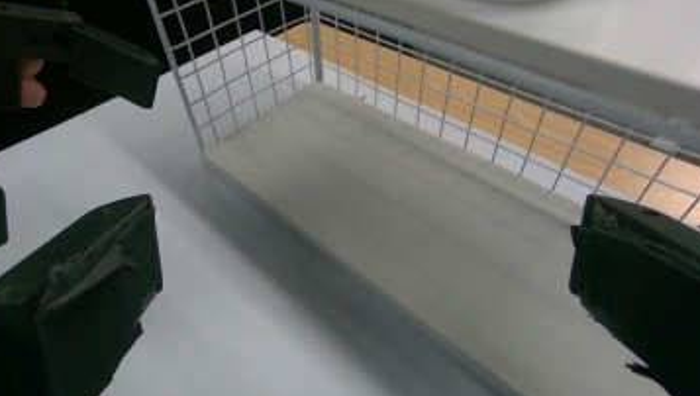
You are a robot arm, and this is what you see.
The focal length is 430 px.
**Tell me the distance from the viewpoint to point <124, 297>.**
0.072 m

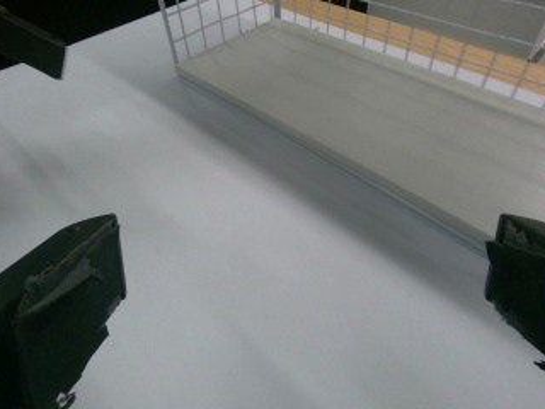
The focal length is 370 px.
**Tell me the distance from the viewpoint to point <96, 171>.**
0.305 m

